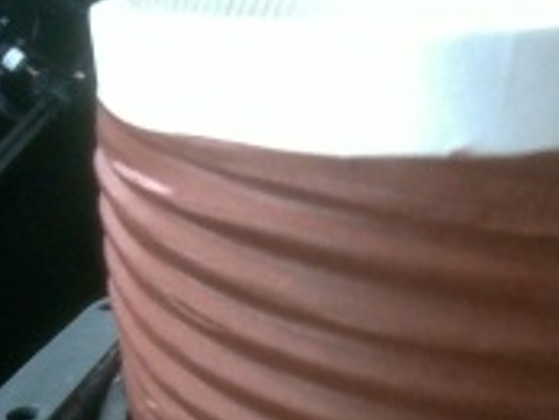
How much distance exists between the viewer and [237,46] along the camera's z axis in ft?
0.16

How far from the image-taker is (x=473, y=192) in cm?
4.4

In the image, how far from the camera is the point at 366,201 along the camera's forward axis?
46mm

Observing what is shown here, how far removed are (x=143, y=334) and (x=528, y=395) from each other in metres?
0.03

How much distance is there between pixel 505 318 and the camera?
4.6 centimetres

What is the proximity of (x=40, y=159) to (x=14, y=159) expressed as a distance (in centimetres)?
5.0

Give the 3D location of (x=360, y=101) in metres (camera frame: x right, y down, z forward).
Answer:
(0.005, -0.007, 0.045)

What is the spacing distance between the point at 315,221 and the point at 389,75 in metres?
0.01

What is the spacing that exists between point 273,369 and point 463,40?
27 millimetres

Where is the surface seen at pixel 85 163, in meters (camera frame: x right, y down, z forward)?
(-0.382, -0.090, 1.494)

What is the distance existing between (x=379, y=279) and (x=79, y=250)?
1442 millimetres

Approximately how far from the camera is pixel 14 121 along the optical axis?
4.750ft

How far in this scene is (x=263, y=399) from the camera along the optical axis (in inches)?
2.10

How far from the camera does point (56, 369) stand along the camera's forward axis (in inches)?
3.11

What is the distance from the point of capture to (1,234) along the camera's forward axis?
54.04 inches

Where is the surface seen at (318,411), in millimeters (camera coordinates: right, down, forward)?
(3, 15, 51)

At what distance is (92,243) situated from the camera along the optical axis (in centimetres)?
144.7
